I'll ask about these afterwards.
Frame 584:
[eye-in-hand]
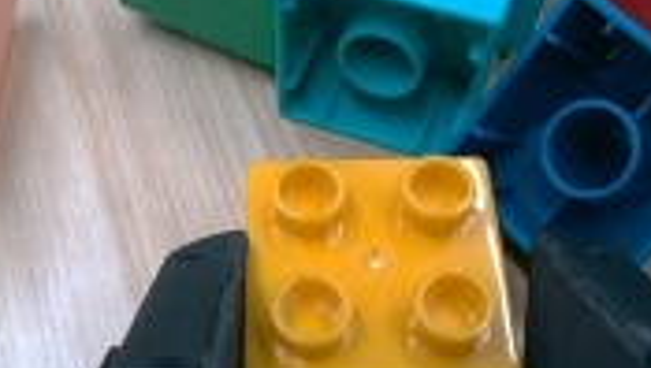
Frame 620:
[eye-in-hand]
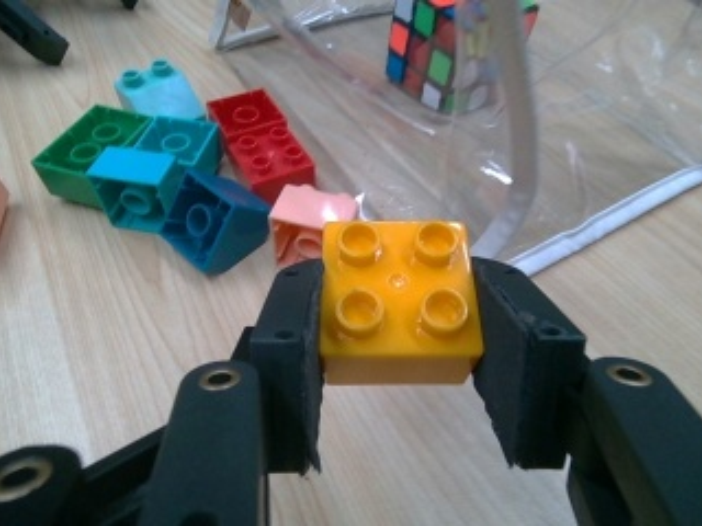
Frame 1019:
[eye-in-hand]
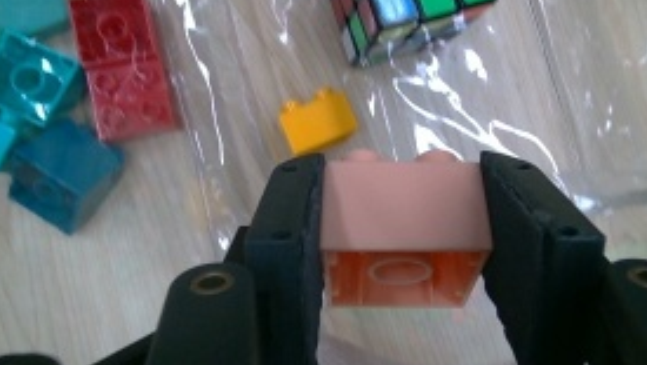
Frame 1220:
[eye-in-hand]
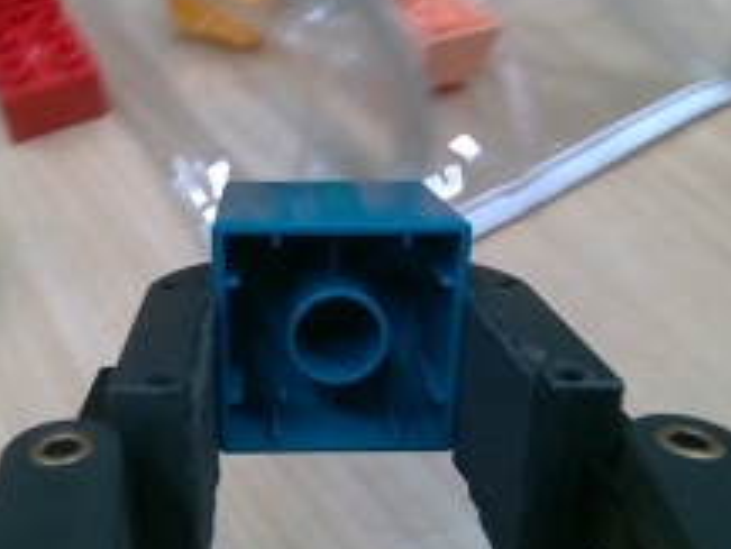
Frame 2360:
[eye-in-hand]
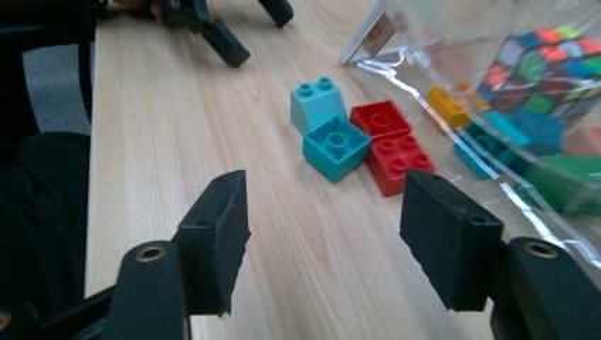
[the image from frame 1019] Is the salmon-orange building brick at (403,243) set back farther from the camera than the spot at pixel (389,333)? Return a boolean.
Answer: false
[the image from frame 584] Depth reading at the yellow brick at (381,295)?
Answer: 8.5 cm
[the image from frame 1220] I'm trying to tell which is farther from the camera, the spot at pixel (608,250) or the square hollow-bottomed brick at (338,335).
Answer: the spot at pixel (608,250)
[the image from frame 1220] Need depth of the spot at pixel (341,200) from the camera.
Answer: 10.1 cm
